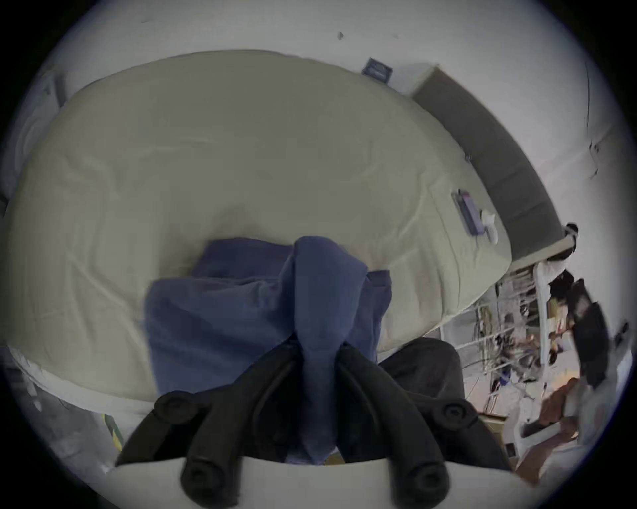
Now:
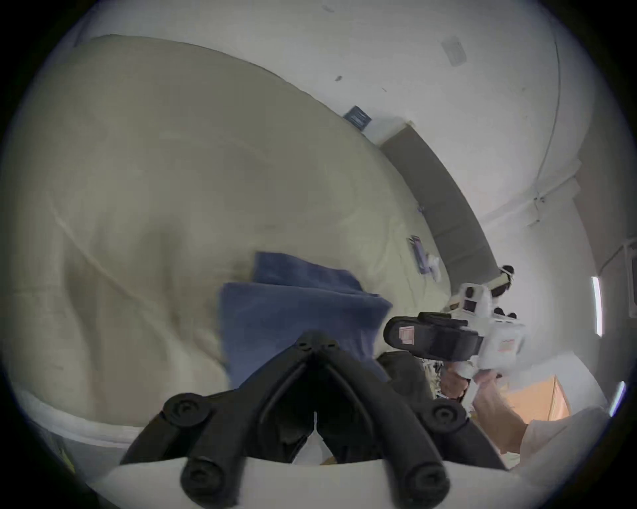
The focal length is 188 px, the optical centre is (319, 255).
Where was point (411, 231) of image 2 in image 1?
[457, 185]
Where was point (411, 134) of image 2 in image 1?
[443, 78]
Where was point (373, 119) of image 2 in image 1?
[394, 69]
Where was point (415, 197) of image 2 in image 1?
[460, 146]
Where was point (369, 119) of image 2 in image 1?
[390, 70]
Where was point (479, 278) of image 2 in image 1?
[540, 241]
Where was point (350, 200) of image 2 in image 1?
[359, 155]
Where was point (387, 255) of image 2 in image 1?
[417, 217]
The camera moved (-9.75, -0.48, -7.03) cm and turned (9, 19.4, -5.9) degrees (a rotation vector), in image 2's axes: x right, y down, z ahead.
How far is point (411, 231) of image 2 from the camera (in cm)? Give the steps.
Same point in image 1: (457, 185)
Lens distortion: too large to triangulate
Estimated depth ≈ 73.1 cm
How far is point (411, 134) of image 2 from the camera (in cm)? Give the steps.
Same point in image 1: (443, 78)
Lens distortion: too large to triangulate
Estimated depth ≈ 102.4 cm
